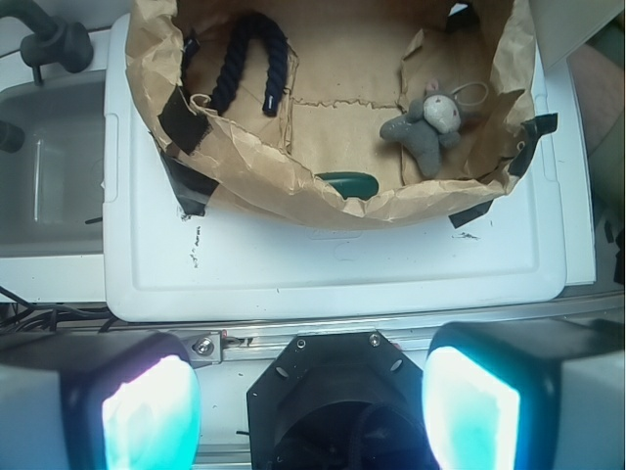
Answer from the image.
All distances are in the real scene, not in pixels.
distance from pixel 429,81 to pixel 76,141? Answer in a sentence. Pixel 429,81 and pixel 76,141 are 12.9 in apart.
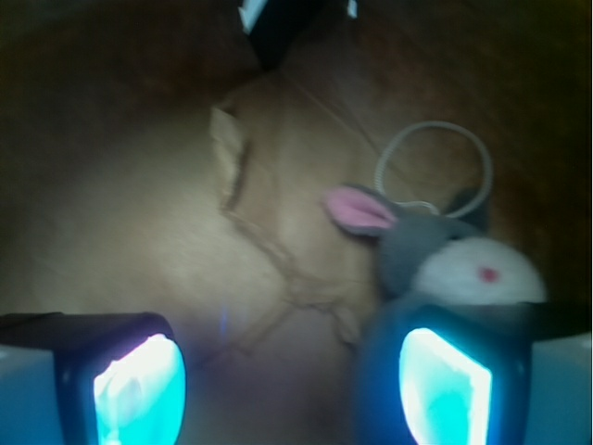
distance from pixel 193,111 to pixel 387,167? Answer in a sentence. Pixel 193,111 and pixel 387,167 are 2.7 in apart.
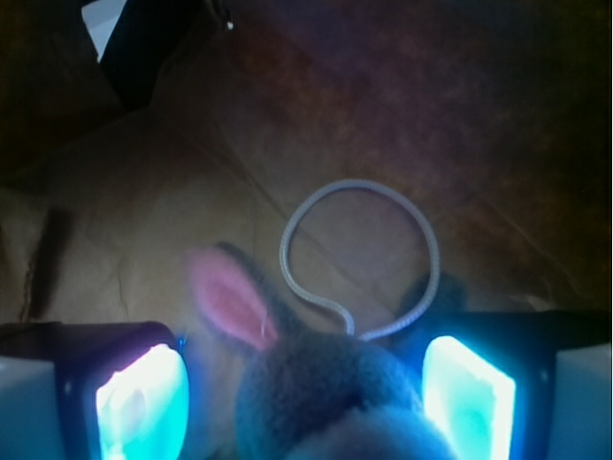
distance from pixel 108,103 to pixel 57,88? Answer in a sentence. Pixel 108,103 and pixel 57,88 are 0.5 in apart.
